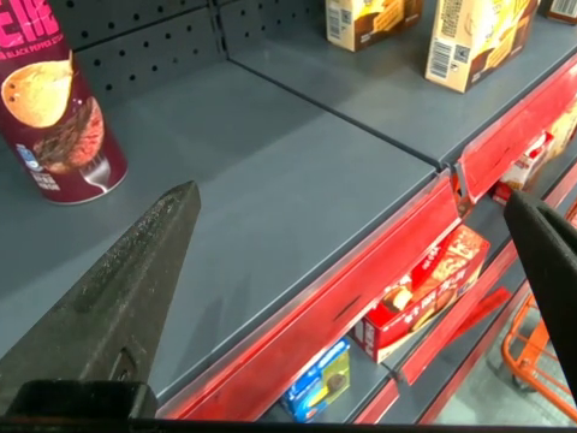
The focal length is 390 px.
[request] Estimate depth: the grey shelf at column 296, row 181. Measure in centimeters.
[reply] 28.4 cm.
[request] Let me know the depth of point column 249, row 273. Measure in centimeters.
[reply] 23.5 cm.
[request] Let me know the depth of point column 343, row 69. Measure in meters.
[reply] 0.386 m.
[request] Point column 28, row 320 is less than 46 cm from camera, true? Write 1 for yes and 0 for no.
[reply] 1
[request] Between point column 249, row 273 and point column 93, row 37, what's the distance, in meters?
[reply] 0.260 m.
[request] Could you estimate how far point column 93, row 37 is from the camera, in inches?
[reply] 13.7 in.
